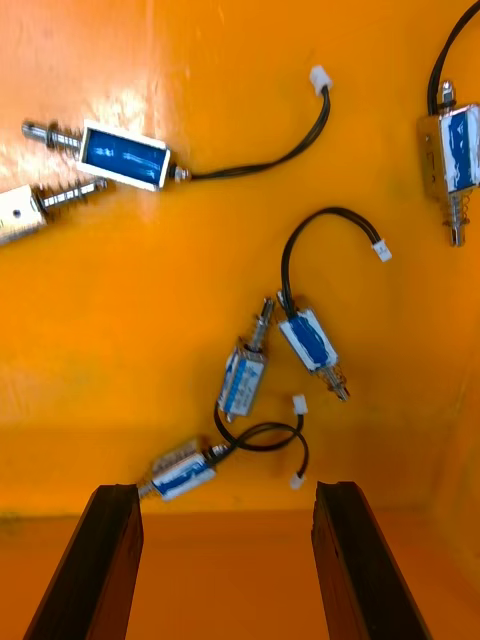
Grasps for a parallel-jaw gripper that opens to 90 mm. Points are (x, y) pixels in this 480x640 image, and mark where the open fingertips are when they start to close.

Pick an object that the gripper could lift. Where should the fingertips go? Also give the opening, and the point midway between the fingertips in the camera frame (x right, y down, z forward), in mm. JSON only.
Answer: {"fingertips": [[186, 361], [362, 335]], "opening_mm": 78, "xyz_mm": [20, 17, 172]}

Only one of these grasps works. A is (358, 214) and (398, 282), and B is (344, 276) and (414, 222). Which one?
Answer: B

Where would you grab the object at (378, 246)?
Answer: [[356, 264], [399, 229]]

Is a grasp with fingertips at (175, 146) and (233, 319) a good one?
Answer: No

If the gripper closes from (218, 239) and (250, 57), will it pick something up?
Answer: No

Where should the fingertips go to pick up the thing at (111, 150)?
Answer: [[119, 211], [139, 101]]

